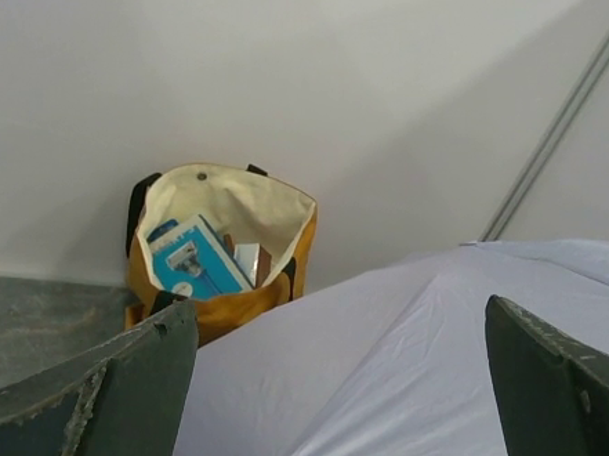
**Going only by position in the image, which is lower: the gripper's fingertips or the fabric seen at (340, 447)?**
The fabric seen at (340, 447).

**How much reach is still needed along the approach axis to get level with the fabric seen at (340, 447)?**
3.7 cm.

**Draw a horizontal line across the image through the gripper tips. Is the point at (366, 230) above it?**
Yes.

